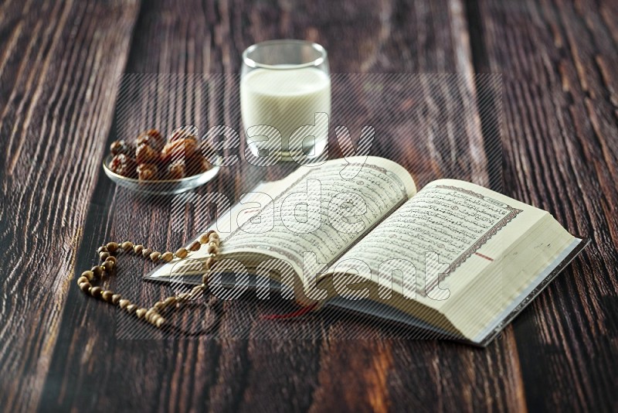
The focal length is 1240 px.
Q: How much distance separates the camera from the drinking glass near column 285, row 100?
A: 41 inches
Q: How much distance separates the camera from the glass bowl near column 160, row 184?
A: 39 inches
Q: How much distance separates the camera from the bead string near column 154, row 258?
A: 36 inches
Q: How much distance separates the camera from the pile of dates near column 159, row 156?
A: 39 inches
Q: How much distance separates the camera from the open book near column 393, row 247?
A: 34 inches
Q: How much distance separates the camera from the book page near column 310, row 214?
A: 35 inches
